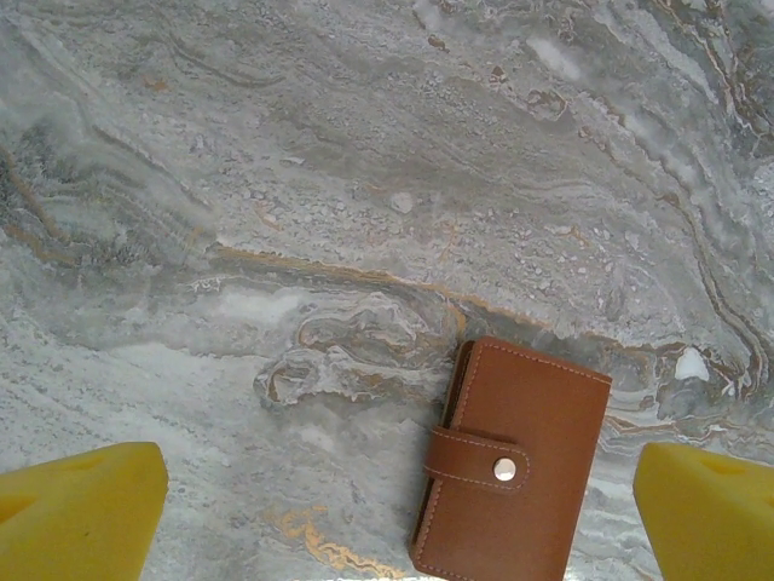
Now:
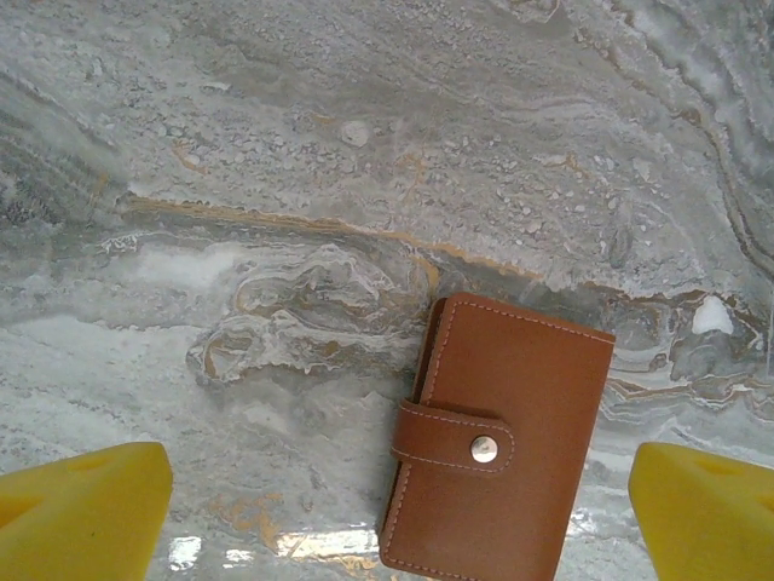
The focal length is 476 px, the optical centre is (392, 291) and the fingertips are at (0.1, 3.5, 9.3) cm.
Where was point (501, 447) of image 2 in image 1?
[519, 468]
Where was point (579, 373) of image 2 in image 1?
[583, 408]
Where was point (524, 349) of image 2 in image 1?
[538, 385]
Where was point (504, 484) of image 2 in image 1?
[521, 500]
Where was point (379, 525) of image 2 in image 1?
[408, 537]
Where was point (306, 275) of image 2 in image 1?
[357, 317]
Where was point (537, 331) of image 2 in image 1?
[549, 371]
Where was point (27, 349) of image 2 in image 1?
[122, 370]
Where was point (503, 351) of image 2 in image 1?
[521, 387]
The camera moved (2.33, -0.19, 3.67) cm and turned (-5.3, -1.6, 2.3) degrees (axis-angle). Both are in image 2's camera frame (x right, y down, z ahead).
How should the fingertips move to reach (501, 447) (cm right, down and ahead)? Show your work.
Match in image 1: (519, 468)
Lens distortion: small
With the camera's turn undone = (519, 468) rotated by (5.3, 1.6, -2.3) degrees = (535, 415)
Parallax in x = 535 - 501 = 34 px
Pixels from centre = 535 - 392 = 143 px
Depth = (focal length * move right - pixels from centre * move ahead) / parallax = (476 * 2.33 - 143 * 3.67) / 34 = (1109.08 - 524.81) / 34 = 584.27 / 34 = 17.2 cm
Right of the camera = (x - centre x) * depth / focal length = (501 - 392) * 17.2 / 476 = 3.9 cm
Down from the camera = (y - centre y) * depth / focal length = (447 - 291) * 17.2 / 476 = 5.6 cm
Offset = (right, down, depth) - fingertips = (3.9, 5.6, 17.2) - (0.1, 3.5, 9.3) = (3.8, 2.1, 7.9) cm
Between the fingers? no
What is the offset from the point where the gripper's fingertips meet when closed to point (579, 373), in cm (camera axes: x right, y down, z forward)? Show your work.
Match in image 1: (583, 408)
Lens distortion: small
With the camera's turn undone = (583, 408) rotated by (5.3, 1.6, -2.3) degrees = (599, 355)
Parallax in x = 599 - 579 = 20 px
Pixels from centre = 599 - 392 = 207 px
Depth = (focal length * move right - pixels from centre * move ahead) / parallax = (476 * 2.33 - 207 * 3.67) / 20 = (1109.08 - 759.69) / 20 = 349.39 / 20 = 17.5 cm
Right of the camera = (x - centre x) * depth / focal length = (579 - 392) * 17.5 / 476 = 6.9 cm
Down from the camera = (y - centre y) * depth / focal length = (373 - 291) * 17.5 / 476 = 3.0 cm
Offset = (right, down, depth) - fingertips = (6.9, 3.0, 17.5) - (0.1, 3.5, 9.3) = (6.8, -0.5, 8.2) cm
Between the fingers? no
